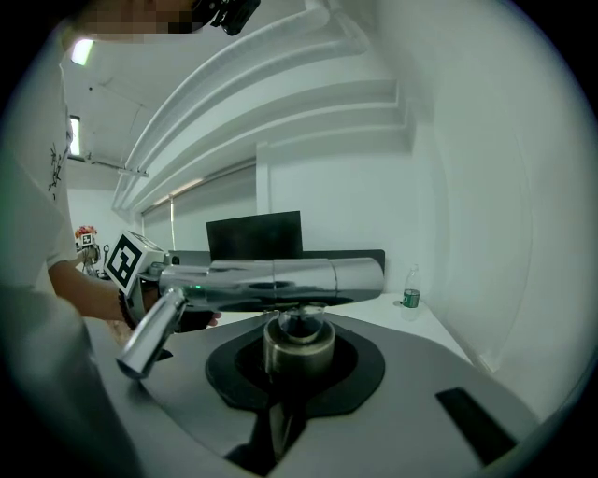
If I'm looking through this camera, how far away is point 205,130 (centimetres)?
87.4 centimetres
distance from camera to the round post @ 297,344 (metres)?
0.063 metres
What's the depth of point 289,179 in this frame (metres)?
0.837 metres
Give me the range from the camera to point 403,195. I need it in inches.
25.3 inches
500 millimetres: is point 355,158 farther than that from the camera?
yes
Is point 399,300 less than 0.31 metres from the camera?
no
